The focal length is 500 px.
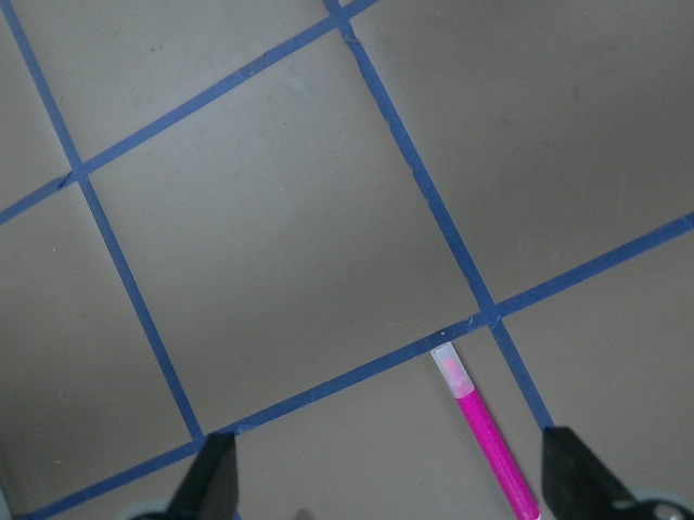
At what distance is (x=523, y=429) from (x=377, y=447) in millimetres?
102

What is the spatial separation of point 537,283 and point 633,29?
0.580 ft

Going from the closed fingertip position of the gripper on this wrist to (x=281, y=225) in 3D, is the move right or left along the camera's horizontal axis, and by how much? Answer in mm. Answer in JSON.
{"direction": "left", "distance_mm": 62}

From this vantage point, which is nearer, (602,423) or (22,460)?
(602,423)

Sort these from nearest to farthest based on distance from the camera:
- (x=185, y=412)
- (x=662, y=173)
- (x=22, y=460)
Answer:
(x=662, y=173) < (x=185, y=412) < (x=22, y=460)

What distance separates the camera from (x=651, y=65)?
1.067 ft

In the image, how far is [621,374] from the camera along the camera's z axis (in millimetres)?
330

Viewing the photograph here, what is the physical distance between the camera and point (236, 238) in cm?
38.2

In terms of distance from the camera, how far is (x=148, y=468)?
1.309 feet

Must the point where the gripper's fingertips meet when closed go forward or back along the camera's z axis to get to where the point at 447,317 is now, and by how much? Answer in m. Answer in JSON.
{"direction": "forward", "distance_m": 0.192}

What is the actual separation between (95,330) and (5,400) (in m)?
0.11

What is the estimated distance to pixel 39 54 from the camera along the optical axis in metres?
0.41

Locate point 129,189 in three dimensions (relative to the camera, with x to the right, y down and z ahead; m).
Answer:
(-0.174, -0.056, 0.399)

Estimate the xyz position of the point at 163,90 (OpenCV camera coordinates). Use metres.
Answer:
(-0.145, -0.132, 0.393)

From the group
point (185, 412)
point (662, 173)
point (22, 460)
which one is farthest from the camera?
point (22, 460)

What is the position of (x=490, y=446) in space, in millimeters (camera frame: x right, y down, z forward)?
(95, 126, 340)

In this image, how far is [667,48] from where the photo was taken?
0.32 meters

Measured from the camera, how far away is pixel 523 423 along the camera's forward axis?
1.125 feet

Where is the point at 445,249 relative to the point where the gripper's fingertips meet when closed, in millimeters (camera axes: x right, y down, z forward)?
(55, -65, 192)

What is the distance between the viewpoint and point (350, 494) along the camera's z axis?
0.37 m

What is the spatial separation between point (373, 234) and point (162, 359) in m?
0.19

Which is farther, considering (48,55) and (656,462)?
(48,55)

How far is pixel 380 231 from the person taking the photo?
361 millimetres

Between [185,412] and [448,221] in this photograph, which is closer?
[448,221]

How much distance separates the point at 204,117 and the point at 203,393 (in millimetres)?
212

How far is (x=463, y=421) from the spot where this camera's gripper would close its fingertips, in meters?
0.21

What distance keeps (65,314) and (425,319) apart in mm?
291
